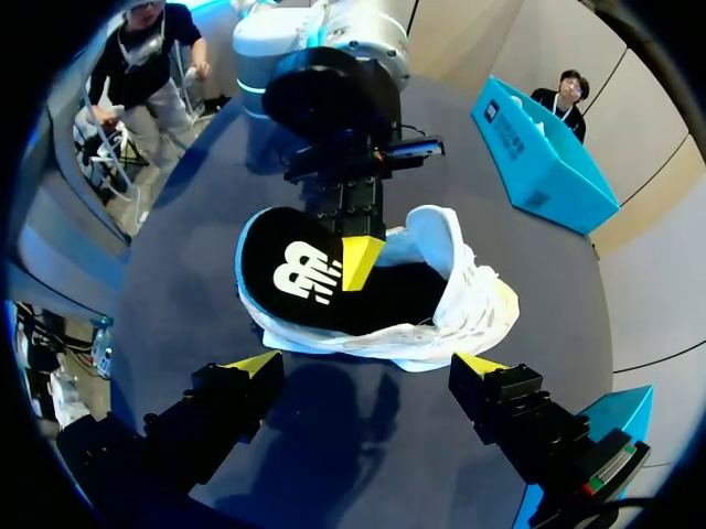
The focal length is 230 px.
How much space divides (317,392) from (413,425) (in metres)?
0.11

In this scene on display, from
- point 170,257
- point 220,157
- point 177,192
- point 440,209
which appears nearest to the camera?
point 440,209

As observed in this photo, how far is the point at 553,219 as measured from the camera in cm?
37.5

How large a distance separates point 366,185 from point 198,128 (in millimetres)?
2317

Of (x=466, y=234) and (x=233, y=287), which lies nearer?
(x=233, y=287)

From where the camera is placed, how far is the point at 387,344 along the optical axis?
15.4 cm

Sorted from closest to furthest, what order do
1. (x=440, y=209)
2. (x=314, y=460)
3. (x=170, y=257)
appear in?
(x=440, y=209) < (x=314, y=460) < (x=170, y=257)

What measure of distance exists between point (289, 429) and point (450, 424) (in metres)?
0.18

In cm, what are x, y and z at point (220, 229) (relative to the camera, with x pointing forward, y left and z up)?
(26.1, 19.6, 5.5)

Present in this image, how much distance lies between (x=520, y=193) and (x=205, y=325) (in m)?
0.53

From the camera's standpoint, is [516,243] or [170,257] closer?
[170,257]

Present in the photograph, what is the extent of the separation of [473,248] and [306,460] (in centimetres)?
34.5

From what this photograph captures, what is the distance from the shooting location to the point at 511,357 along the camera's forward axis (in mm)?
256

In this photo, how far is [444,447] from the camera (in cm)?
20.2

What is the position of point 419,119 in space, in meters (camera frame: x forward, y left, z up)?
(0.429, -0.115, 0.337)

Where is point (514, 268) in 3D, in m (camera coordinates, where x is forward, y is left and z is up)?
(0.312, -0.229, 0.004)

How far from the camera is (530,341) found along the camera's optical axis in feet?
0.89

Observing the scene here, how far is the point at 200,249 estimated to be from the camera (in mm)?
246

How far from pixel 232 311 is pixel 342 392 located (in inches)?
5.91

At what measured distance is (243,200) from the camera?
0.928ft

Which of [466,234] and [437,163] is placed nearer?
[466,234]

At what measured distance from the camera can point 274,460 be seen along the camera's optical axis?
171mm

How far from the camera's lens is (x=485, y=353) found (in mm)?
254
